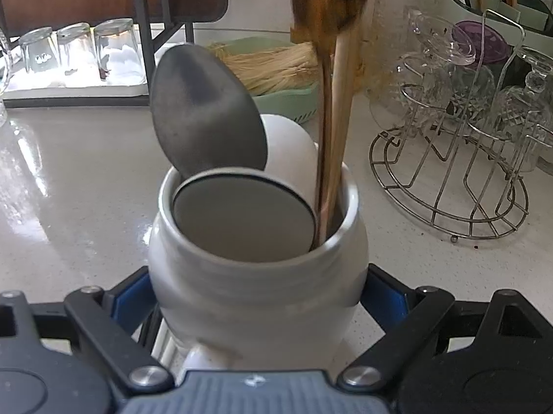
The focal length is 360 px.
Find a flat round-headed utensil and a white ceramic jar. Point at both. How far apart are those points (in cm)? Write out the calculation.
Flat round-headed utensil: at (241, 219), depth ≈ 9.5 cm
White ceramic jar: at (255, 274), depth ≈ 8.6 cm
Gap across the image ≈ 1.3 cm
Depth gap = 9.5 - 8.6 = 0.9 cm
Straight-line distance = √(gap across the image² + depth gap²) = √(1.3² + 0.9²) = 1.6 cm
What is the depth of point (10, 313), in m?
0.069
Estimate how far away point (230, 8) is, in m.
0.467
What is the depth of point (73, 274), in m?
0.232
